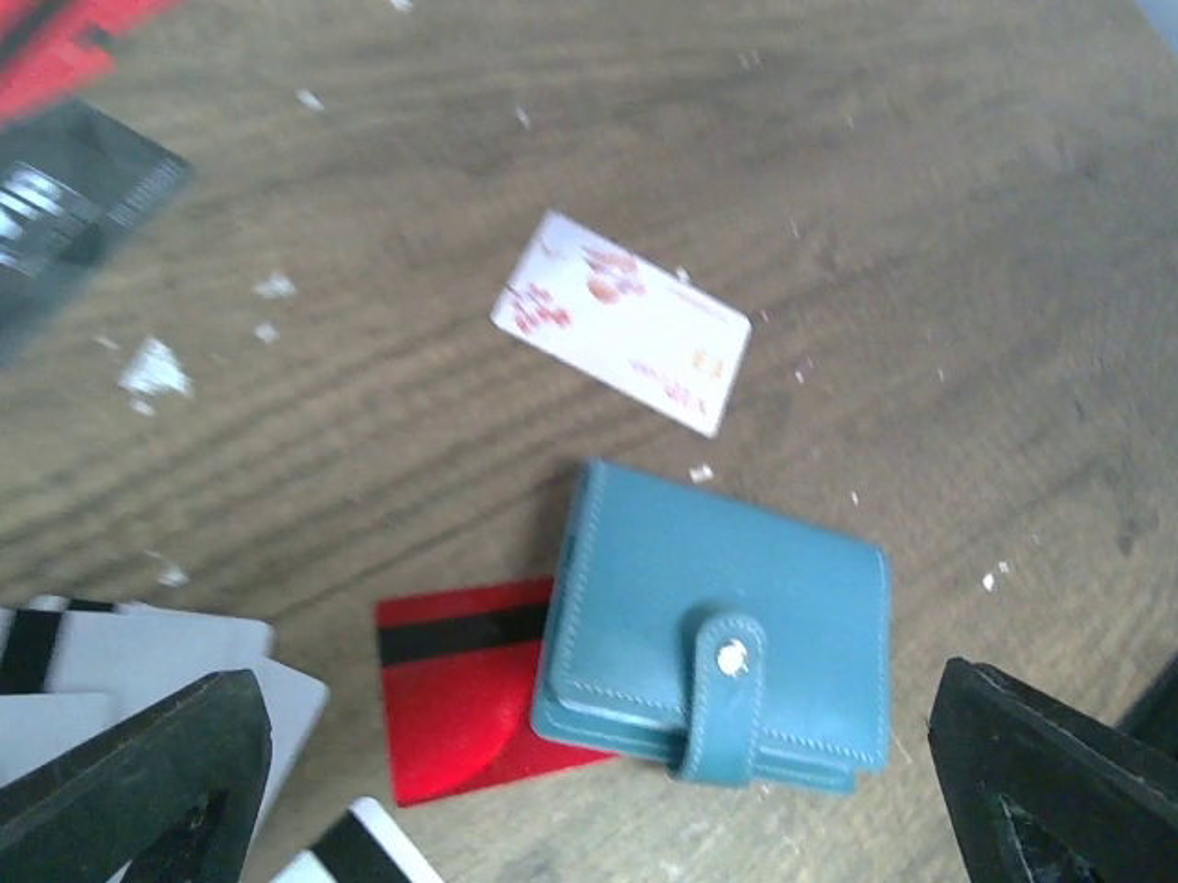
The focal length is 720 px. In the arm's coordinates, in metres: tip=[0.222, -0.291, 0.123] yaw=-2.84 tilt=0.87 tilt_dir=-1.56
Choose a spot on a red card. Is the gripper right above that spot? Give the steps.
Red card: at (461, 652)
Where the gripper would land: (465, 727)
Offset right in the image ≈ -0.003 m
Offset up in the image ≈ 0.020 m
Image right, in the arm's axes = (cos(yaw), sin(yaw)) = (cos(-2.84), sin(-2.84)) = (-0.955, -0.297)
Image up, in the arm's axes = (-sin(yaw), cos(yaw)) = (0.297, -0.955)
Move = offset right × image right + offset up × image up = -0.003 × (-0.955, -0.297) + 0.020 × (0.297, -0.955) = (0.009, -0.018) m
New position = tip + move = (0.222, -0.291) + (0.009, -0.018) = (0.231, -0.309) m
Distance to move = √(0.009² + (-0.018)²) = 0.02012 m
Lined up (within 0.02 m)? 0.02012 ≥ 0.02, so no
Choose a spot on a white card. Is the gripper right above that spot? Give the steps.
White card: at (43, 727)
Where the gripper would land: (465, 727)
Offset right in the image ≈ -0.098 m
Offset up in the image ≈ -0.001 m
Image right, in the arm's axes = (cos(yaw), sin(yaw)) = (cos(-2.84), sin(-2.84)) = (-0.955, -0.297)
Image up, in the arm's axes = (-sin(yaw), cos(yaw)) = (0.297, -0.955)
Move = offset right × image right + offset up × image up = -0.098 × (-0.955, -0.297) + (-0.001) × (0.297, -0.955) = (0.093, 0.030) m
New position = tip + move = (0.222, -0.291) + (0.093, 0.030) = (0.315, -0.261) m
Distance to move = √(0.093² + 0.030²) = 0.098 m
Lined up (within 0.02 m)? 0.098 ≥ 0.02, so no
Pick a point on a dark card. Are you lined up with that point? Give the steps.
Dark card: at (83, 179)
Where the gripper would land: (465, 727)
Offset right in the image ≈ -0.125 m
Offset up in the image ≈ 0.151 m
Image right, in the arm's axes = (cos(yaw), sin(yaw)) = (cos(-2.84), sin(-2.84)) = (-0.955, -0.297)
Image up, in the arm's axes = (-sin(yaw), cos(yaw)) = (0.297, -0.955)
Move = offset right × image right + offset up × image up = -0.125 × (-0.955, -0.297) + 0.151 × (0.297, -0.955) = (0.164, -0.107) m
New position = tip + move = (0.222, -0.291) + (0.164, -0.107) = (0.386, -0.398) m
Distance to move = √(0.164² + (-0.107)²) = 0.196 m
Lined up (within 0.02 m)? 0.196 ≥ 0.02, so no
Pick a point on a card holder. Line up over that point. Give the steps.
Card holder: at (718, 626)
Where the gripper would land: (465, 727)
Offset right in the image ≈ 0.063 m
Offset up in the image ≈ 0.025 m
Image right, in the arm's axes = (cos(yaw), sin(yaw)) = (cos(-2.84), sin(-2.84)) = (-0.955, -0.297)
Image up, in the arm's axes = (-sin(yaw), cos(yaw)) = (0.297, -0.955)
Move = offset right × image right + offset up × image up = 0.063 × (-0.955, -0.297) + 0.025 × (0.297, -0.955) = (-0.053, -0.043) m
New position = tip + move = (0.222, -0.291) + (-0.053, -0.043) = (0.169, -0.334) m
Distance to move = √((-0.053)² + (-0.043)²) = 0.068 m
Already lined up (within 0.02 m)? 0.068 ≥ 0.02, so no
